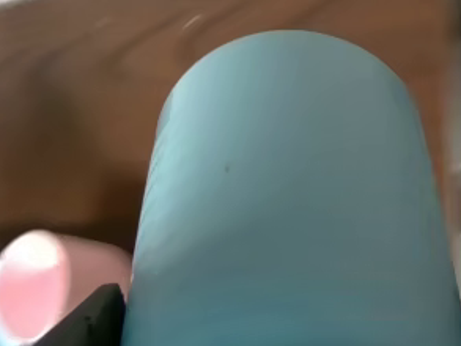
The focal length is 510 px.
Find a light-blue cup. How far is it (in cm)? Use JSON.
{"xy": [296, 315], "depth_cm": 7.1}
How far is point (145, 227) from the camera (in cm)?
9.4
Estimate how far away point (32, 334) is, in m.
0.359
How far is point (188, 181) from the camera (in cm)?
9.0
